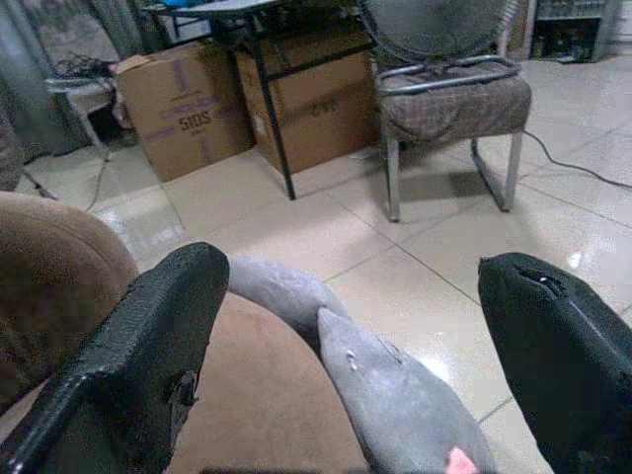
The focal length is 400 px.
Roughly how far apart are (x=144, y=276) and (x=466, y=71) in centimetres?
137.2

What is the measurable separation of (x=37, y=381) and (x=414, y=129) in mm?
1031

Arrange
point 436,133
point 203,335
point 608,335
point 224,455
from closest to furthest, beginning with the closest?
point 608,335, point 203,335, point 224,455, point 436,133

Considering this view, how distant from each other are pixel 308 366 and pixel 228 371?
0.352 ft

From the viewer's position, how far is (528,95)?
110.0 cm

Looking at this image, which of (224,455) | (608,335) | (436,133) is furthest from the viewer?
(436,133)

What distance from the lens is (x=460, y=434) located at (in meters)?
0.519

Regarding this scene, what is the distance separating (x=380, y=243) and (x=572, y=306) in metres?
1.262

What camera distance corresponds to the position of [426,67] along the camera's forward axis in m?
1.346

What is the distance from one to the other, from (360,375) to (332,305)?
16.6cm

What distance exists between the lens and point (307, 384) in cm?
52.5

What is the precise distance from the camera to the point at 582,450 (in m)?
0.069

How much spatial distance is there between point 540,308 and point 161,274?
0.238ft

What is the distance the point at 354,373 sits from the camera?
0.535m

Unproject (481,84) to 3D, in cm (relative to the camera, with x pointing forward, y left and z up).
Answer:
(114.0, -46.3, 43.4)

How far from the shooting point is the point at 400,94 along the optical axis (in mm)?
1189

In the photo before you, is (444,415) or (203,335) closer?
(203,335)

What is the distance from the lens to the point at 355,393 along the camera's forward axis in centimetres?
51.6

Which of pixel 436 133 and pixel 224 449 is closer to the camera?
pixel 224 449

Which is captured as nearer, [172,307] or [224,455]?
[172,307]

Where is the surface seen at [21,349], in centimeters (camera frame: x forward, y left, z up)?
(58.2, 42.3, -15.9)

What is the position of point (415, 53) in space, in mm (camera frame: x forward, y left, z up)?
(1232, -299, 562)

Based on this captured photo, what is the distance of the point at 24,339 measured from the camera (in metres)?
0.580
